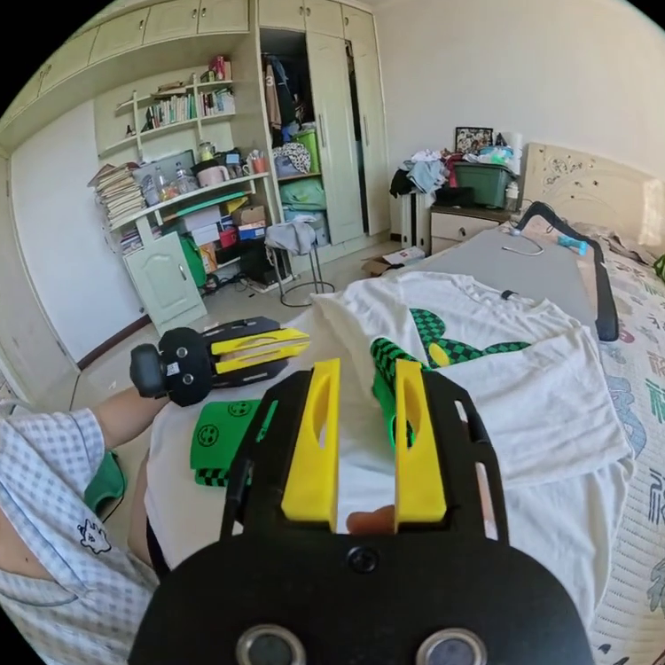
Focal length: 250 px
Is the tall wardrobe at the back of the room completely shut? No, it's partly open
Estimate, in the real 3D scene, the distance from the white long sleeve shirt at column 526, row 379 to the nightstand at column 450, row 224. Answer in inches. ~74.9 inches
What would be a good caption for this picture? Handling clothes with grippers in a cluttered bedroom
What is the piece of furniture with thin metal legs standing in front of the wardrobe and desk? A stool
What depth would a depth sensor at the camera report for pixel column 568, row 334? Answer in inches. ~13.1 inches
